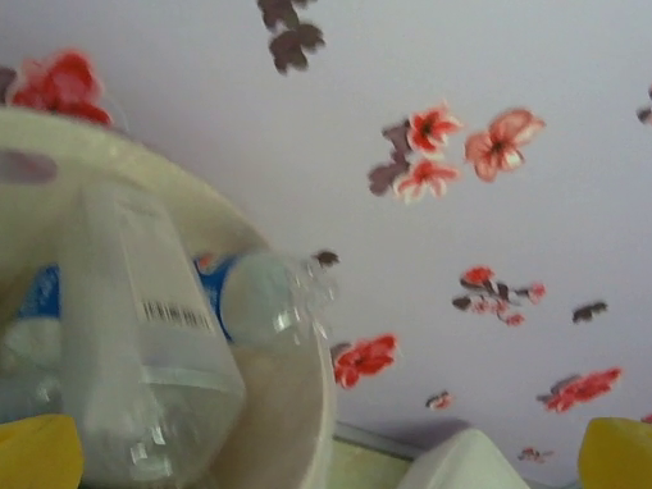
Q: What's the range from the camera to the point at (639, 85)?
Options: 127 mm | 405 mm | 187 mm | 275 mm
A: 405 mm
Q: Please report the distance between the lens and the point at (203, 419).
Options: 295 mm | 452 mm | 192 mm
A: 192 mm
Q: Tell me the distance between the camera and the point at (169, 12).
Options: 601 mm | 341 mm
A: 341 mm
